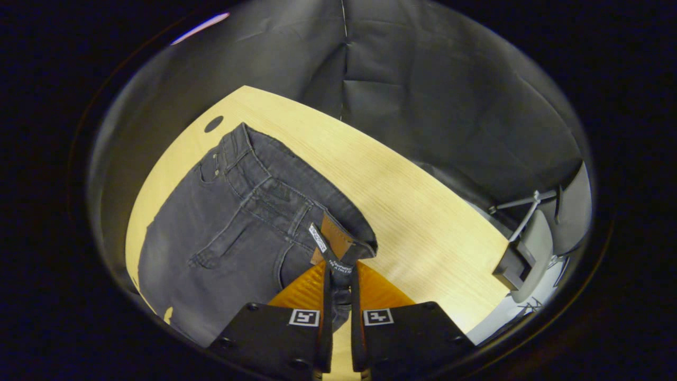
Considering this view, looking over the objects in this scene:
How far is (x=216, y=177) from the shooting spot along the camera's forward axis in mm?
198

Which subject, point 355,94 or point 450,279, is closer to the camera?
point 450,279

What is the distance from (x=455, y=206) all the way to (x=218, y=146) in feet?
1.17

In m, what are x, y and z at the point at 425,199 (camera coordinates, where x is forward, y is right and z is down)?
(0.163, 0.091, 0.006)

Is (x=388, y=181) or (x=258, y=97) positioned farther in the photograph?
(x=258, y=97)

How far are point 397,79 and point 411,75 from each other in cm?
6.6

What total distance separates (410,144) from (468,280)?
0.88 metres

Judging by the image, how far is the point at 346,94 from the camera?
0.68 m

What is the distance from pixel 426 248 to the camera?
0.14 meters

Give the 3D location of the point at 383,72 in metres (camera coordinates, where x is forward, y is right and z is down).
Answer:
(0.498, 0.178, -0.561)

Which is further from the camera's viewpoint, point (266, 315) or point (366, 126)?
point (366, 126)

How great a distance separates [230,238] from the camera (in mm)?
159

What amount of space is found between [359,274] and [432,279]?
0.276 ft

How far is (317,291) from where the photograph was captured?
0.09 meters

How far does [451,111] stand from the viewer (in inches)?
20.36

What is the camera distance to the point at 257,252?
0.504 feet

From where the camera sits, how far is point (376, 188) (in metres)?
0.17
